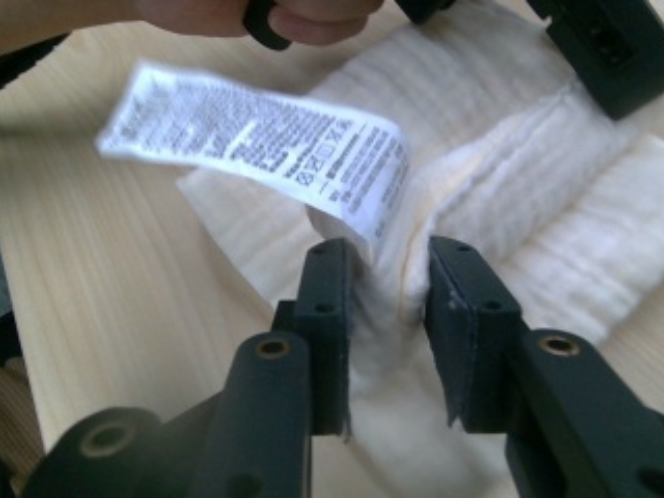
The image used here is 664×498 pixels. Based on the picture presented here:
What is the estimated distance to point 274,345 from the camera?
2.83 inches

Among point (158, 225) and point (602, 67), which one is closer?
point (602, 67)

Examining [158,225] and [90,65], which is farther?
[90,65]

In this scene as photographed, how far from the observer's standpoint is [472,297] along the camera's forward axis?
0.08 m

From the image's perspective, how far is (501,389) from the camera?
2.92 inches

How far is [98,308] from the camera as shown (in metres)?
0.17

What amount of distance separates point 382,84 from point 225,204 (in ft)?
0.25

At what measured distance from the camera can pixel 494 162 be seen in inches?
5.06

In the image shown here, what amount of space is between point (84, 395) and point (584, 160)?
0.588ft

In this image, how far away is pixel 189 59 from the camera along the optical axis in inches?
9.75

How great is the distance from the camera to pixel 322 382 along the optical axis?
0.245ft

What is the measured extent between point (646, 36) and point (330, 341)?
0.13 meters

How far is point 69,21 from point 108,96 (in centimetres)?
6.6

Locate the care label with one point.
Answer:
(252,142)

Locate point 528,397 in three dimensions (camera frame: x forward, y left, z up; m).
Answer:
(0.064, -0.028, -0.022)

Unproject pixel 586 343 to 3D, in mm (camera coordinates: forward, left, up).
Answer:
(67, -39, -14)

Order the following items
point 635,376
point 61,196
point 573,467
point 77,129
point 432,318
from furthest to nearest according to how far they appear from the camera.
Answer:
point 77,129
point 61,196
point 635,376
point 432,318
point 573,467

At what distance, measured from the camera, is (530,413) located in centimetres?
6.6
